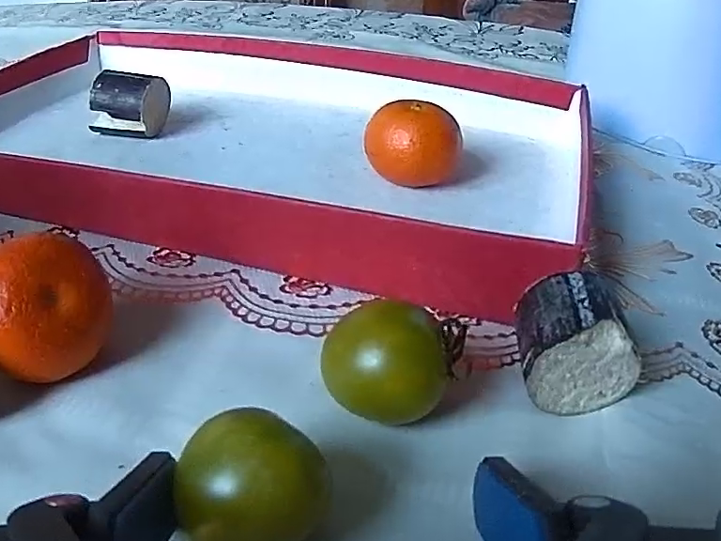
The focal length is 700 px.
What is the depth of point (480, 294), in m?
0.225
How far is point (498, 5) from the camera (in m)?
1.152
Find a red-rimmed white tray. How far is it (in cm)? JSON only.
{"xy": [283, 205], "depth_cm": 22.7}
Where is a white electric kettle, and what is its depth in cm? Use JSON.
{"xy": [685, 48], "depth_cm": 35.4}
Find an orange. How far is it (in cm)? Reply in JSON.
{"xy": [38, 302], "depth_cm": 18.2}
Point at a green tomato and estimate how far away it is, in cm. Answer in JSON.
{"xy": [253, 481], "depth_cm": 12.3}
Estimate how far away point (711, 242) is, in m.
0.280
